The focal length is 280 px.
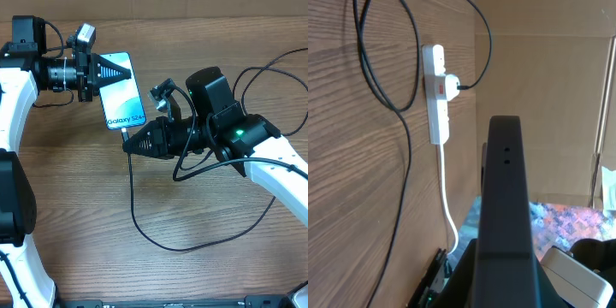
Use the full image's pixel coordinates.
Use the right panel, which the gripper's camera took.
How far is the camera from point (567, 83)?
34.35 inches

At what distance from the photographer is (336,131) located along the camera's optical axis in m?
0.357

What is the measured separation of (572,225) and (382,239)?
82.2 centimetres

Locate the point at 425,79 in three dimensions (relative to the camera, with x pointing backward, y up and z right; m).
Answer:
(-0.570, 0.148, -0.070)

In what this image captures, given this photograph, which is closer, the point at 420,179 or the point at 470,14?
the point at 420,179

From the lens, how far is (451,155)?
2.513ft

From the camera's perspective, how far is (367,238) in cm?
43.2

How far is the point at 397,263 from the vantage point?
525 millimetres

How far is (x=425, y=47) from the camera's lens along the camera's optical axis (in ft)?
1.811

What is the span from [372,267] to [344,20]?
0.347m

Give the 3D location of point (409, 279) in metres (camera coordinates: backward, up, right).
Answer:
(-0.575, -0.252, -0.103)

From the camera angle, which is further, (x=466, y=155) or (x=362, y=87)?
(x=466, y=155)

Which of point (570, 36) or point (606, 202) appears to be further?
point (606, 202)

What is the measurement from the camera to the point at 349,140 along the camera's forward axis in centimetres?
38.1

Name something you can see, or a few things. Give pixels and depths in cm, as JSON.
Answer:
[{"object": "socket", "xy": [436, 95], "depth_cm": 56.6}]

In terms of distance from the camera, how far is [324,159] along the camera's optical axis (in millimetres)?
343

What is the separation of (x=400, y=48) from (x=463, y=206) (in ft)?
1.851

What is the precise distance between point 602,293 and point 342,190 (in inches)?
12.85
